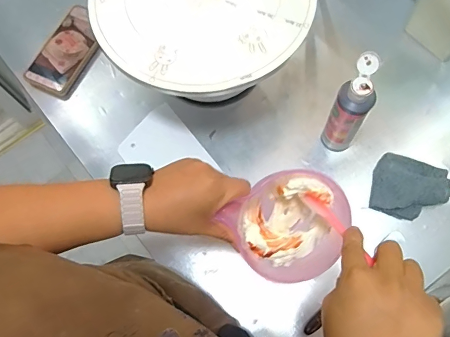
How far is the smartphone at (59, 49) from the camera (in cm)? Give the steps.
Edges: (86, 9), (33, 87)
Actual size across the line of sight ~ 15.4 cm
Size in the image = sqrt((86 - 33)**2 + (87 - 9)**2) = 94 px
Focal length ~ 400 px
Distance = focal length * actual size / size in the image = 400 * 15.4 / 94 = 65.5 cm
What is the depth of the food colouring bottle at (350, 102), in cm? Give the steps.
Edges: (379, 59), (326, 148)
Actual size across the line of sight ~ 13.8 cm
Size in the image = sqrt((379 - 326)**2 + (148 - 59)**2) = 104 px
Distance = focal length * actual size / size in the image = 400 * 13.8 / 104 = 53.1 cm
